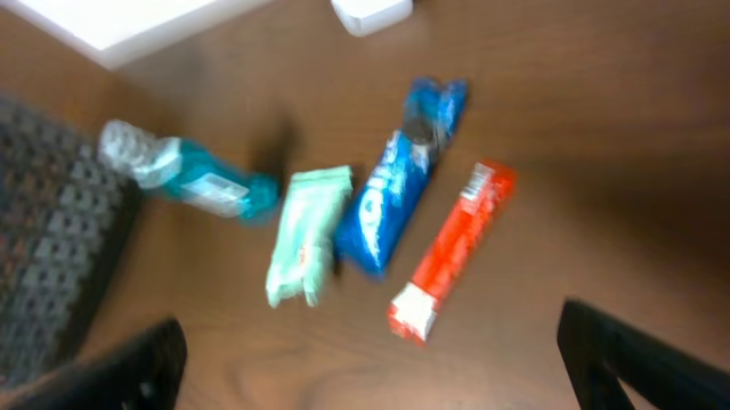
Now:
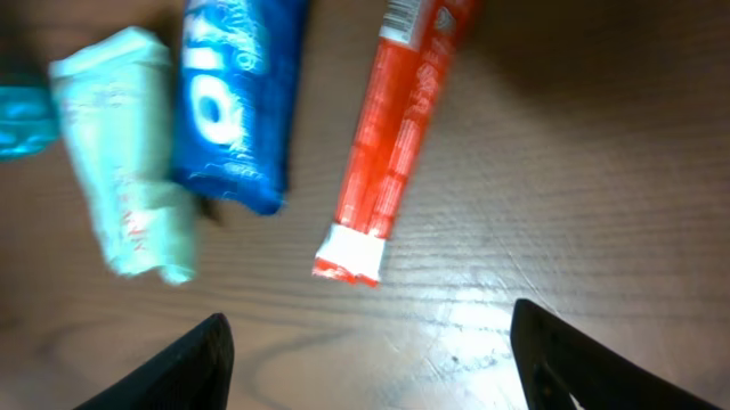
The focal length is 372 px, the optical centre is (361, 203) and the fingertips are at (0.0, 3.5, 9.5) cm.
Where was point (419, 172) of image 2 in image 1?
[463, 281]
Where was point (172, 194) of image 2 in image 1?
[327, 244]
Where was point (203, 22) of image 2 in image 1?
[383, 169]
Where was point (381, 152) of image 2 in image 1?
[445, 249]
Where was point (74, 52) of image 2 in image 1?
[310, 170]
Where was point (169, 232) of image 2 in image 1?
[317, 260]
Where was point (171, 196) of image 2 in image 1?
[327, 245]
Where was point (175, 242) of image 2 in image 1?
[317, 265]
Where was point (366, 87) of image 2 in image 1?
[447, 215]
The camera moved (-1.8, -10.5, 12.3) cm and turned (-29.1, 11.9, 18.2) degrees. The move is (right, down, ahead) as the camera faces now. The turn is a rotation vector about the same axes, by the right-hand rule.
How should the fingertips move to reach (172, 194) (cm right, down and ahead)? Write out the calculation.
In image 1: (327, 244)
Lens distortion: small
With the camera's turn undone = (327, 244) rotated by (29.1, -11.9, -18.2) degrees = (225, 71)
Shift in y = 71 − 194 = -123 px
Pixels from centre = 71 − 203 = -132 px
Depth = (focal length × move down − pixels from centre × move ahead) ÷ shift = (372 × (-10.5) − (-132) × 12.3) ÷ (-123) = (-3906 − (-1623.6)) ÷ (-123) = -2282.4 ÷ (-123) = 18.6 cm
Right of the camera = (x − centre x) × depth ÷ focal length = (172 − 361) × 18.6 ÷ 372 = -9.5 cm
Down from the camera = (y − centre y) × depth ÷ focal length = (194 − 203) × 18.6 ÷ 372 = -0.5 cm
Offset = (right, down, depth) − fingertips = (-9.5, -0.5, 18.6) − (0.0, 3.5, 9.5) = (-9.5, -4.0, 9.1) cm
Is that point where the fingertips would close? no
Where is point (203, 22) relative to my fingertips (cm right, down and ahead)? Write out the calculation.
In image 1: (383, 169)
Lens distortion: small
With the camera's turn undone = (383, 169) rotated by (29.1, -11.9, -18.2) degrees = (252, -43)
Shift in y = -43 − 22 = -65 px
Pixels from centre = -43 − 203 = -246 px
Depth = (focal length × move down − pixels from centre × move ahead) ÷ shift = (372 × (-10.5) − (-246) × 12.3) ÷ (-65) = (-3906 − (-3025.8)) ÷ (-65) = -880.2 ÷ (-65) = 13.5 cm
Right of the camera = (x − centre x) × depth ÷ focal length = (203 − 361) × 13.5 ÷ 372 = -5.7 cm
Down from the camera = (y − centre y) × depth ÷ focal length = (22 − 203) × 13.5 ÷ 372 = -6.6 cm
Offset = (right, down, depth) − fingertips = (-5.7, -6.6, 13.5) − (0.0, 3.5, 9.5) = (-5.7, -10.1, 4.0) cm
Is that point where the fingertips would close? no
